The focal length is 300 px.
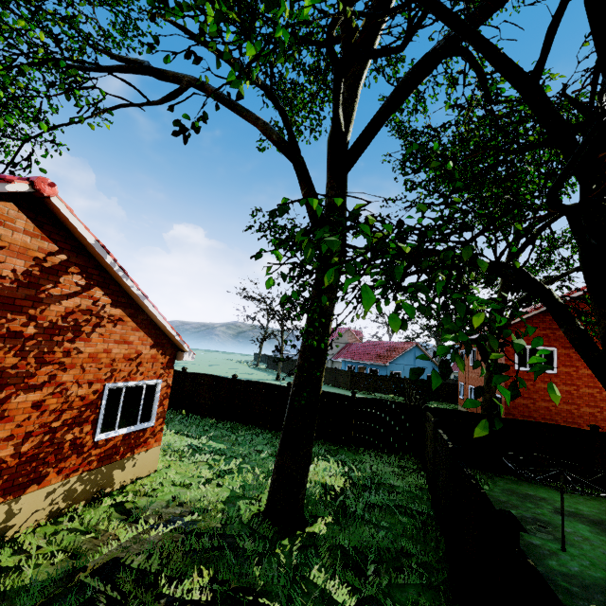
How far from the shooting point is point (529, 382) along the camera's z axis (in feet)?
56.0

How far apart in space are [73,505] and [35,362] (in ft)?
12.1

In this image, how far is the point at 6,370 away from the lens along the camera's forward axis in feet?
19.0

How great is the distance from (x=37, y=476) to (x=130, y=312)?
158 inches

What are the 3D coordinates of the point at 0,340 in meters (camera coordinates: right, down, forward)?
(-5.66, 0.70, 5.66)

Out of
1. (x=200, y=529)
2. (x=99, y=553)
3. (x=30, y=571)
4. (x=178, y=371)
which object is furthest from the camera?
(x=178, y=371)

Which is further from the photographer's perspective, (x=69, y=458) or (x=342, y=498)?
(x=342, y=498)

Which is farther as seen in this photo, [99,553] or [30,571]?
[99,553]

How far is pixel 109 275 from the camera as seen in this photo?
7727 mm

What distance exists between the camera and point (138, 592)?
5.08m

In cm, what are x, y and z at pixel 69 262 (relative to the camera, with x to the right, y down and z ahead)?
(-522, -90, 678)

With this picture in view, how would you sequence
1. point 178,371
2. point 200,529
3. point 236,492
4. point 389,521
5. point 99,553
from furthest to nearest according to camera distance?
point 178,371, point 236,492, point 389,521, point 200,529, point 99,553

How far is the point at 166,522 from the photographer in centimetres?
707

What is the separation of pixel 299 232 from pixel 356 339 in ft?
194

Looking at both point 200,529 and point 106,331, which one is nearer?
point 200,529

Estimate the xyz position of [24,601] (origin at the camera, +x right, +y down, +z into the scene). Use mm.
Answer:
(-4314, 4622, 4688)

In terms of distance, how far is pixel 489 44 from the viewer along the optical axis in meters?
4.59

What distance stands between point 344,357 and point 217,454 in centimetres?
3660

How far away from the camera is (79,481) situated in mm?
7270

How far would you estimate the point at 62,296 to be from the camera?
6664 mm

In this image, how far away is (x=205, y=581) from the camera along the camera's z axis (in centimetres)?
545

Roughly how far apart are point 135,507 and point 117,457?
1.43 metres

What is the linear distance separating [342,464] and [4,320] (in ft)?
36.6
